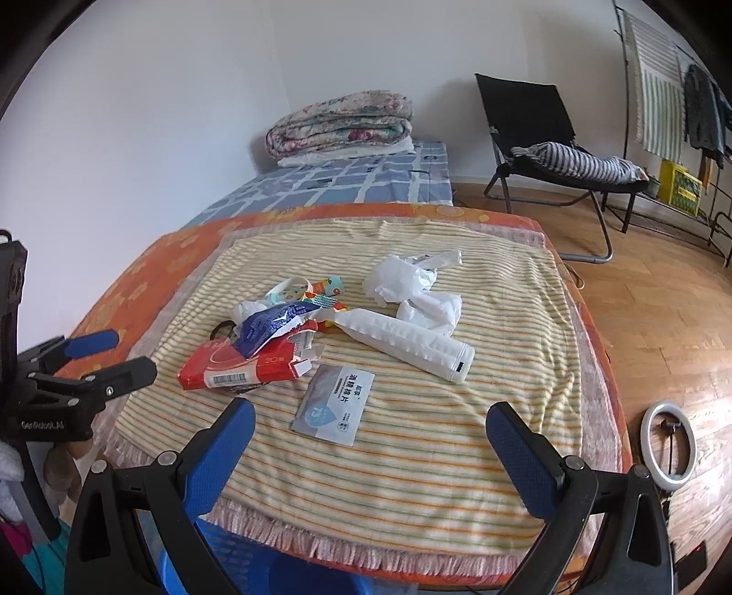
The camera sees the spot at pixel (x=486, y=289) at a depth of 34.1cm.
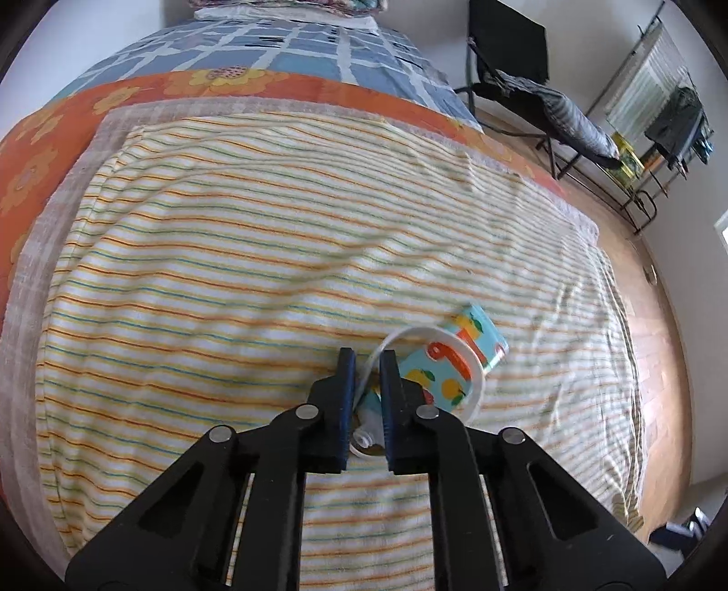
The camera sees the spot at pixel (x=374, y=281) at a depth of 14.8cm.
